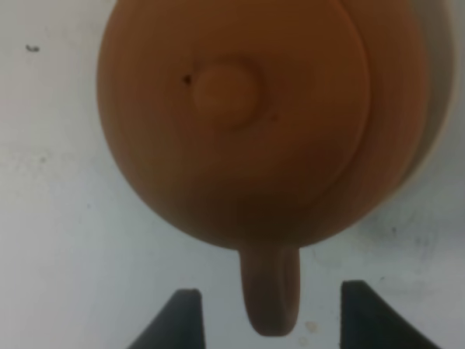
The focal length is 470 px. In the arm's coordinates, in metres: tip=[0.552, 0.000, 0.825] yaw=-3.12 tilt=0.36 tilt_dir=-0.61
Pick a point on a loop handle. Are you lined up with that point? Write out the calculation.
Loop handle: pixel (271, 291)
Where the gripper would land: (266, 295)
Offset right in the picture ≈ 0.002 m
Offset up in the picture ≈ 0.001 m
Picture right, in the arm's axes = (cos(yaw), sin(yaw)) = (cos(-3.12), sin(-3.12)) = (-1.000, -0.022)
Picture up, in the arm's axes = (-sin(yaw), cos(yaw)) = (0.022, -1.000)
Move = offset right * picture right + offset up * picture up = 0.002 * (-1.000, -0.022) + 0.001 * (0.022, -1.000) = (-0.002, -0.001) m
Target = tip + move = (0.552, 0.000) + (-0.002, -0.001) = (0.550, -0.001) m
Distance to move = sqrt((-0.002)^2 + (-0.001)^2) = 0.002 m
Lined up (within 0.02 m)? 0.002 < 0.02, so yes
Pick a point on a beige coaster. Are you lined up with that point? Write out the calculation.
Beige coaster: pixel (441, 102)
Where the gripper would land: (266, 295)
Offset right in the picture ≈ 0.045 m
Offset up in the picture ≈ 0.051 m
Picture right, in the arm's axes = (cos(yaw), sin(yaw)) = (cos(-3.12), sin(-3.12)) = (-1.000, -0.022)
Picture up, in the arm's axes = (-sin(yaw), cos(yaw)) = (0.022, -1.000)
Move = offset right * picture right + offset up * picture up = 0.045 * (-1.000, -0.022) + 0.051 * (0.022, -1.000) = (-0.044, -0.052) m
Target = tip + move = (0.552, 0.000) + (-0.044, -0.052) = (0.508, -0.052) m
Distance to move = sqrt((-0.044)^2 + (-0.052)^2) = 0.068 m
Lined up (within 0.02 m)? 0.068 >= 0.02, so no
